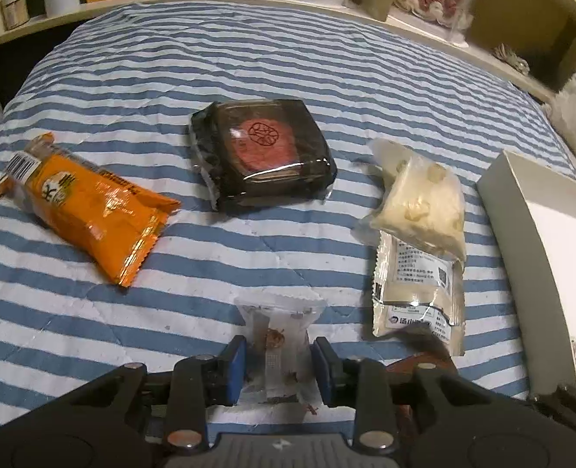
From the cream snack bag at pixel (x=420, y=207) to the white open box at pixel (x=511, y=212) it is 10 centimetres.
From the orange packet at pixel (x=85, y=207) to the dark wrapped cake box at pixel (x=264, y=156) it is 10 centimetres.
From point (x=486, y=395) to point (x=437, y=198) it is 17 centimetres.
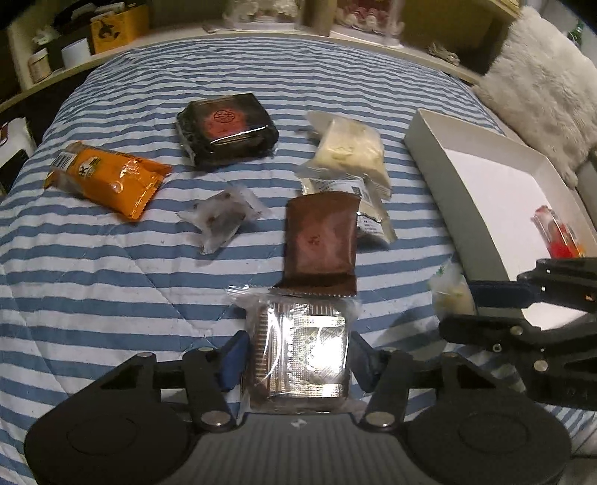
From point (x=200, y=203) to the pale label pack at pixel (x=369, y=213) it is 13 centimetres.
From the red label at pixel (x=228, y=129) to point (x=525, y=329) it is 25 centimetres.
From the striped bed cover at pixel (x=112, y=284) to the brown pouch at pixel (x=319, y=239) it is 14 centimetres.
